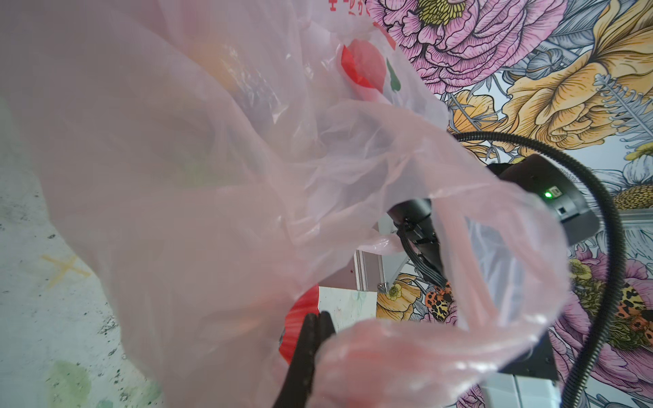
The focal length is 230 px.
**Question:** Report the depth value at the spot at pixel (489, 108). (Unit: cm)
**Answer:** ~50.4 cm

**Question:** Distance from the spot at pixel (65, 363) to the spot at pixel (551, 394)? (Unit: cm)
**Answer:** ~38.2 cm

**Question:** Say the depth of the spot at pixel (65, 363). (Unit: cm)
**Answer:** ~18.1 cm

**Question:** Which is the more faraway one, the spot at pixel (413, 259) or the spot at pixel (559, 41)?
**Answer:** the spot at pixel (559, 41)

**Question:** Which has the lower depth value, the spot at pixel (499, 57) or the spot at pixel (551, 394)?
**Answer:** the spot at pixel (551, 394)

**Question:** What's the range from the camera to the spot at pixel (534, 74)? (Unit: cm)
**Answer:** ~43.5 cm

